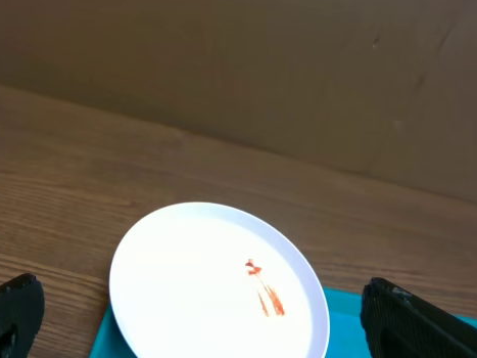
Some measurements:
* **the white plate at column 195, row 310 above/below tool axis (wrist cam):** 6 inches down
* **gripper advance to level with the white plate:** 5 inches
